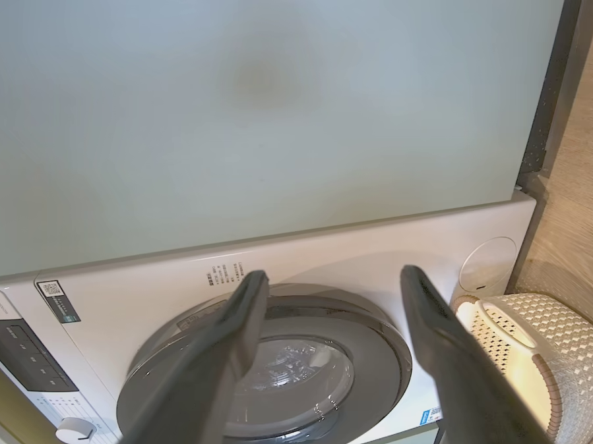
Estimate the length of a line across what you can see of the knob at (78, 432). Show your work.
True size: about 5.0 cm
Edge pixels: (58, 426), (91, 437)
Apparent size = sqrt((91 - 58)^2 + (437 - 426)^2) = 35 px
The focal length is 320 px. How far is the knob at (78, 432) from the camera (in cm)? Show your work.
Distance = focal length * true size / apparent size = 320 * 5.0 / 35 = 45.7 cm
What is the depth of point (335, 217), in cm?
41.3
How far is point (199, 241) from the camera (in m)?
0.378
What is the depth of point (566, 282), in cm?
50.0
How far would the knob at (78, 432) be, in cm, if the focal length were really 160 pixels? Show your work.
Distance = focal length * true size / apparent size = 160 * 5.0 / 35 = 22.9 cm
